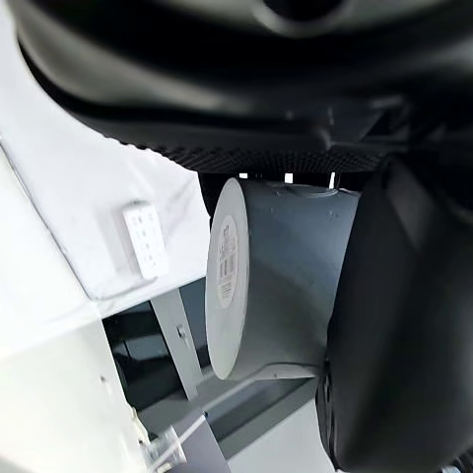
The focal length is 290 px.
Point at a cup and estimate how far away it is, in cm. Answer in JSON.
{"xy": [273, 286], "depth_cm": 7.8}
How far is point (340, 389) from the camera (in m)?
0.066
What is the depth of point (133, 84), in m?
0.049
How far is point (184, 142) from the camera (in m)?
0.060
